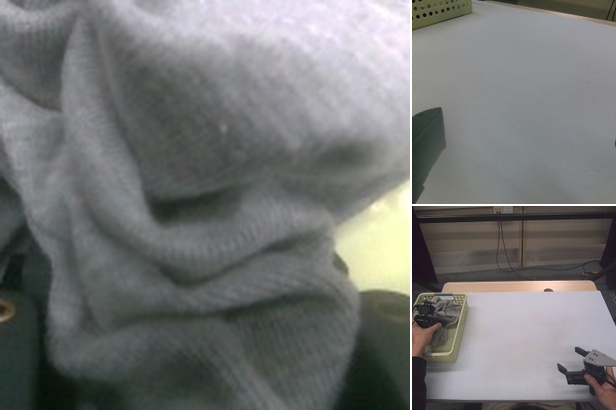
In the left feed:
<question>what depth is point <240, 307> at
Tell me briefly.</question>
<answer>The camera sees point <240, 307> at a depth of 7.0 cm.</answer>
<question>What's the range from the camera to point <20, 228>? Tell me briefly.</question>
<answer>From where the picture was taken, point <20, 228> is about 8.6 cm away.</answer>
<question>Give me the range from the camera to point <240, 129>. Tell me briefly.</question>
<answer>Looking through the camera, point <240, 129> is about 6.2 cm away.</answer>
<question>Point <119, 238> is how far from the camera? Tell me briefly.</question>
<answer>From the lens, point <119, 238> is about 6.7 cm away.</answer>
